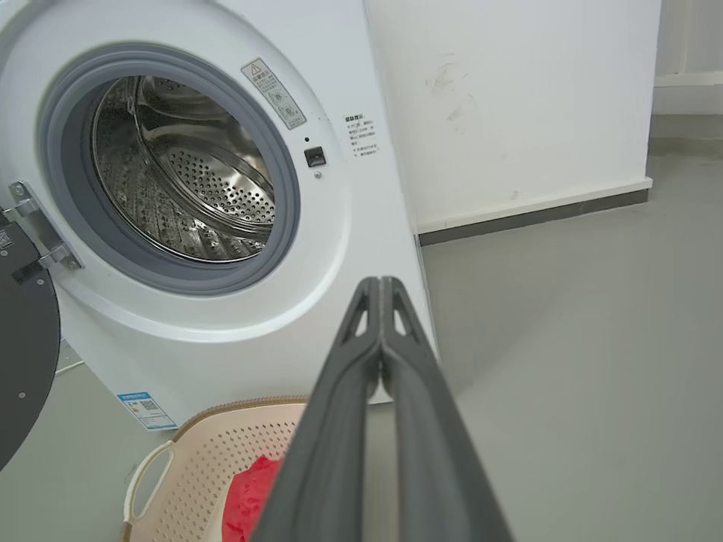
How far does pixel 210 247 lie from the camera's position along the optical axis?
29.94 inches

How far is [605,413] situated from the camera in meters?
0.59

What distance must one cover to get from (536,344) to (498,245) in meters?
0.40

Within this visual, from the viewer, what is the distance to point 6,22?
384 mm

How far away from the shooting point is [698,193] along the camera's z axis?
101.9 cm

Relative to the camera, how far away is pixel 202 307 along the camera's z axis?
1.966ft

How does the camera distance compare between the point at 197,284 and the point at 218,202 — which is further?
the point at 218,202

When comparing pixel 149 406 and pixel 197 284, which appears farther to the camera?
pixel 149 406

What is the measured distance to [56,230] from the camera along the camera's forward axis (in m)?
0.54

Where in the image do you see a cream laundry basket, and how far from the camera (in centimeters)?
(195,452), 60.0 centimeters

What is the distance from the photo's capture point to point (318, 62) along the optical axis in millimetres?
388

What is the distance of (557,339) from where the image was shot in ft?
2.42

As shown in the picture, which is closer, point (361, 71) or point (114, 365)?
point (361, 71)

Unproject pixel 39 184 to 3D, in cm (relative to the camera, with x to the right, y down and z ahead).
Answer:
(-44.0, -11.8, 50.5)

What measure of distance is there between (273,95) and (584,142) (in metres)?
0.91

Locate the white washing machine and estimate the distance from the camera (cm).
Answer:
[212, 331], 62.0 cm

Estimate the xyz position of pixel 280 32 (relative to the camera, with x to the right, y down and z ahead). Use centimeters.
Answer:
(-8.3, -24.4, 37.6)

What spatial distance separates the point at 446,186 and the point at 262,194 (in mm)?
516

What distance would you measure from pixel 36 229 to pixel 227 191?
1.311 ft
